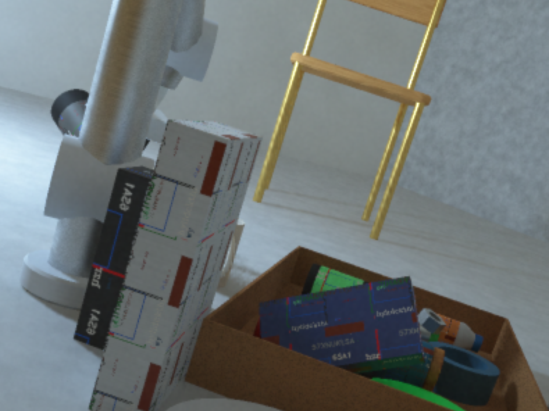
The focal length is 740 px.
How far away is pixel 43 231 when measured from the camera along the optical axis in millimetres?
1218

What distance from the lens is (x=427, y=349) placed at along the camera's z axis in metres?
0.965

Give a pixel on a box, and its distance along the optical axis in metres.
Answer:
(174, 265), 0.644 metres

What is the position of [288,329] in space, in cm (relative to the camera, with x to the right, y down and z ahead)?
(1.6, 14.5, 84.6)

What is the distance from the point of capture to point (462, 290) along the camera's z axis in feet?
6.140

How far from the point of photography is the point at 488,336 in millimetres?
1309

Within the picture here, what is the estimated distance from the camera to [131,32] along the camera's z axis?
89.9 cm

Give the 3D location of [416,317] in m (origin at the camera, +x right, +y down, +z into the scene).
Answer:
(0.158, 0.125, 0.810)

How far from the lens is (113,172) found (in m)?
0.908

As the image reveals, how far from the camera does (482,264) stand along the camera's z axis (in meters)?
2.485

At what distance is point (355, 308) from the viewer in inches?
32.93
